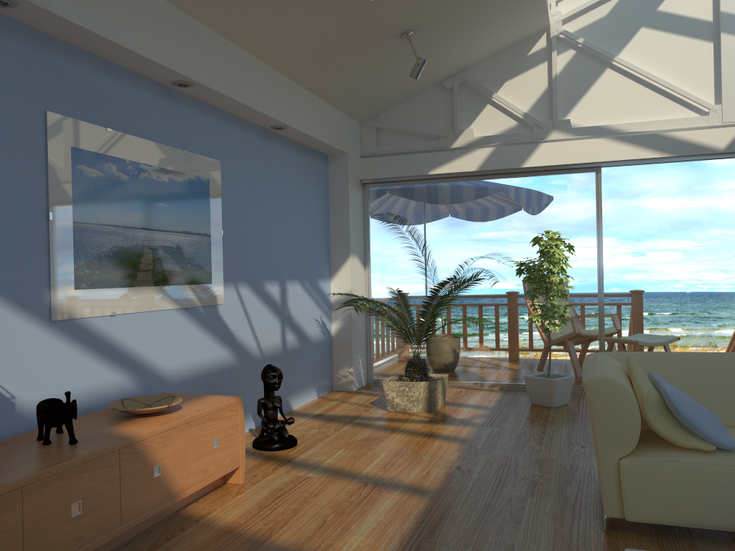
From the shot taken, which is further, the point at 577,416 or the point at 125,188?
the point at 577,416

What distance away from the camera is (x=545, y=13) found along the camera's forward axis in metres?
5.36

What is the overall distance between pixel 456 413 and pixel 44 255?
3.16m

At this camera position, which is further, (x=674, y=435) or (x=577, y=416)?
(x=577, y=416)

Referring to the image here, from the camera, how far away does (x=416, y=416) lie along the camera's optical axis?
4.81 m

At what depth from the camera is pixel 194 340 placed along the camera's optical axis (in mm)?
3876

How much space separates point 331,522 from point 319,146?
350 cm

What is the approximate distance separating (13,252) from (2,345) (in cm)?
39

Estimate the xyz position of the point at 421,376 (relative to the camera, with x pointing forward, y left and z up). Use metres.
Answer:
(5.04, -0.43, -0.80)

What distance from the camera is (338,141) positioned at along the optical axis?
18.6ft

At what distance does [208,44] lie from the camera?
372cm

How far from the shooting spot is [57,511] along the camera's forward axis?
2181 mm

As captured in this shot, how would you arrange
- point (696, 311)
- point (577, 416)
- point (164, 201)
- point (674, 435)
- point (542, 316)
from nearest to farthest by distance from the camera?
point (674, 435), point (164, 201), point (577, 416), point (542, 316), point (696, 311)

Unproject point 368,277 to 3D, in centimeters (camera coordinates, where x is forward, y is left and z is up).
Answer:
(626, -1, -2)

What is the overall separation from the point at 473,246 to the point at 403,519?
350cm

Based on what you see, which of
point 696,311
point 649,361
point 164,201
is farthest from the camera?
point 696,311

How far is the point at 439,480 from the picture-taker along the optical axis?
3.33 m

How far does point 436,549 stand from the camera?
250 centimetres

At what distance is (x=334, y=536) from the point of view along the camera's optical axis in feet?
8.69

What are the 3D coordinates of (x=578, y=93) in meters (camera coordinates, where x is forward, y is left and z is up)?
(5.59, -1.85, 1.60)

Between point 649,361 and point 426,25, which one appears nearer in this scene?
point 649,361

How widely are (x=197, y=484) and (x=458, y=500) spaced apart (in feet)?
4.04

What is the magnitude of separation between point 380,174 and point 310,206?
0.90 meters
